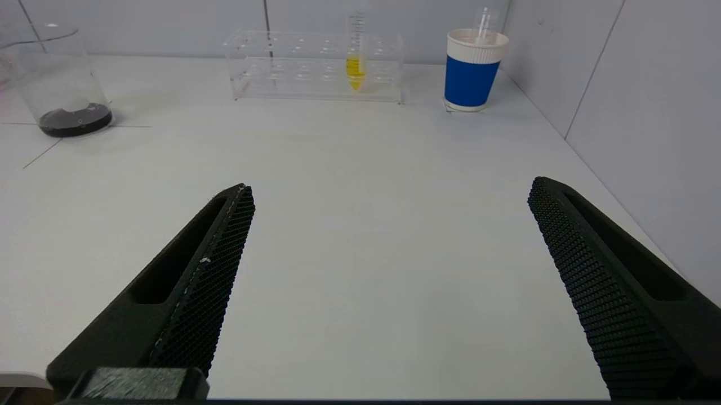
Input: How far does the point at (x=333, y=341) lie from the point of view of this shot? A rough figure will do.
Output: 9 inches.
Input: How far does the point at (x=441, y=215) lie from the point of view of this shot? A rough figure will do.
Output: 13 inches.
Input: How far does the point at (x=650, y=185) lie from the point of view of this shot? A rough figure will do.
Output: 12 inches.
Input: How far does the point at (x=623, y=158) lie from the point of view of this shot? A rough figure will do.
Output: 14 inches.
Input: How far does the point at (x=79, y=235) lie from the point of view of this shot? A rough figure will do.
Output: 12 inches.
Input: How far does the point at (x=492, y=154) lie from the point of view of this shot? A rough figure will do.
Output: 16 inches.
